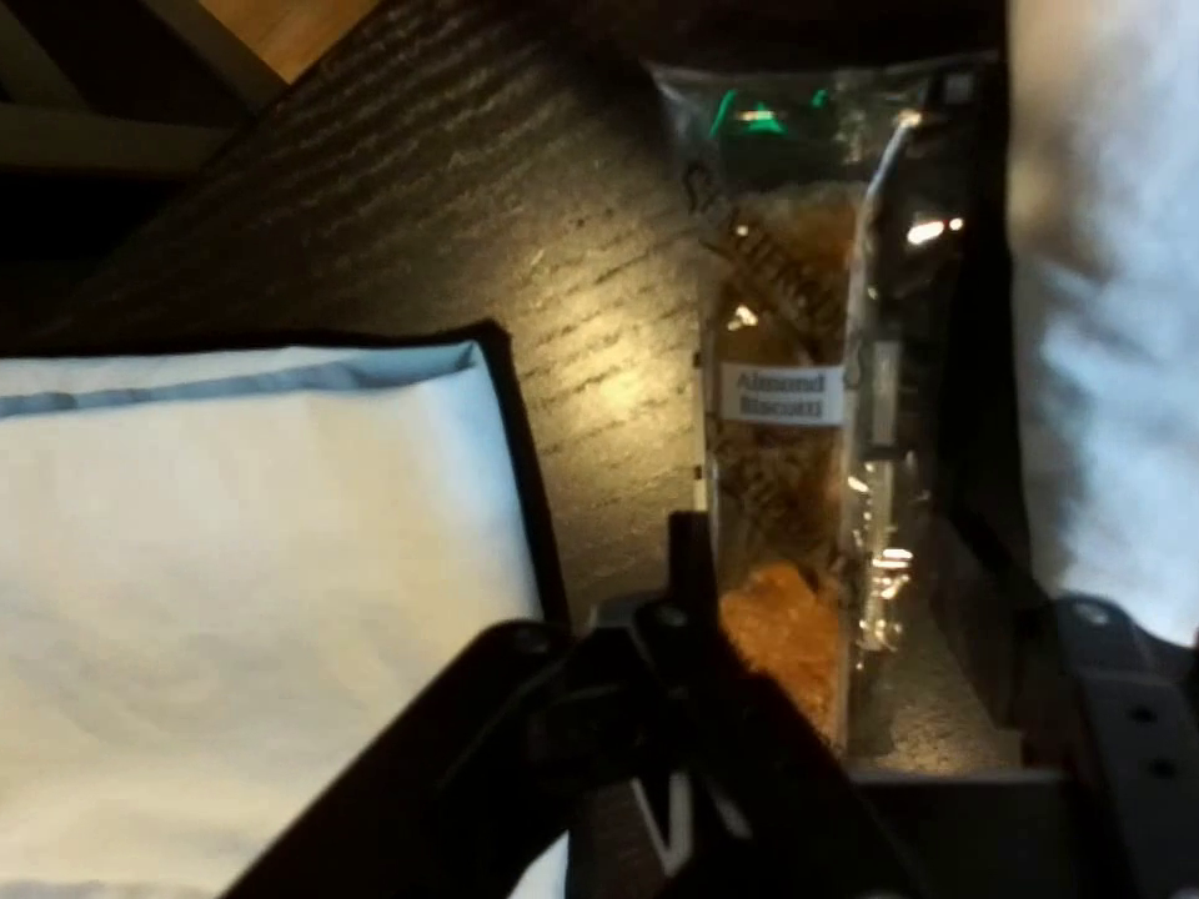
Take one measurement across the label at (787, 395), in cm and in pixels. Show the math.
True size ~ 2.0 cm
Edge pixels: (721, 394), (842, 396)
Size in the image = sqrt((842 - 721)**2 + (396 - 394)**2) = 121 px
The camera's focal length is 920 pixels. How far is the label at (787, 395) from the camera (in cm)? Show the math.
Depth = focal length * true size / size in the image = 920 * 2.0 / 121 = 15.2 cm
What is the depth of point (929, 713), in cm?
20.2
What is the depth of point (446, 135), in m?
0.174
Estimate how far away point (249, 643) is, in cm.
20.5
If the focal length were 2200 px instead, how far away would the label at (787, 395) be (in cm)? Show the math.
Depth = focal length * true size / size in the image = 2200 * 2.0 / 121 = 36.4 cm
